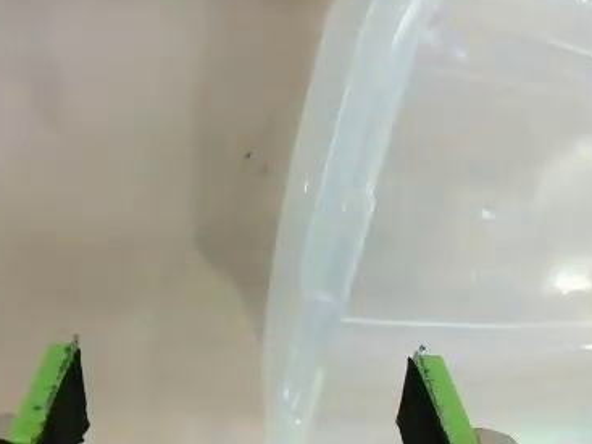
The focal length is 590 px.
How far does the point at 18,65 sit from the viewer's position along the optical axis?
0.177 meters

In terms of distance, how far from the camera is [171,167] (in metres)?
0.206

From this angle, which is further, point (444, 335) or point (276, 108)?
point (444, 335)

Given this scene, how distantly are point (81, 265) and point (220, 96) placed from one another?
0.084m

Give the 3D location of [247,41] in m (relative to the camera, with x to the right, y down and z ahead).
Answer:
(-0.016, -0.062, 0.193)

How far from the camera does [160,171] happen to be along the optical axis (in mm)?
206

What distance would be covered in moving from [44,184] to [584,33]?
0.229m

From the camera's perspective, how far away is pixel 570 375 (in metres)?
0.315

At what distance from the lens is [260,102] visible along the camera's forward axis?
20.4 cm

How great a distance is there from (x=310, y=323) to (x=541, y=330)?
0.433 ft

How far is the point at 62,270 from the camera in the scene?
0.212 meters

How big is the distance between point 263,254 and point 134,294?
0.176ft

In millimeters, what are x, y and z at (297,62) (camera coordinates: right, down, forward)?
(1, -56, 201)

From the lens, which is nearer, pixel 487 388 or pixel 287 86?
pixel 287 86

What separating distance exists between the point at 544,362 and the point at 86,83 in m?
0.271

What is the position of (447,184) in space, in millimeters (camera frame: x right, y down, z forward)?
(63, -15, 238)

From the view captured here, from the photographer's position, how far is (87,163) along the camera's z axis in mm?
198

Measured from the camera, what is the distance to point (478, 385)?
0.295 metres

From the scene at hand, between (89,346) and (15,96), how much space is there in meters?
0.108

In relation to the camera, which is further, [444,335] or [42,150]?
[444,335]

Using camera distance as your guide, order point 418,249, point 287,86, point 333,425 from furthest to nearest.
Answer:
point 333,425, point 418,249, point 287,86

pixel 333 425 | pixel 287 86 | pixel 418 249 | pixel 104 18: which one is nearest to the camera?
pixel 104 18

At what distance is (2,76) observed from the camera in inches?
6.96
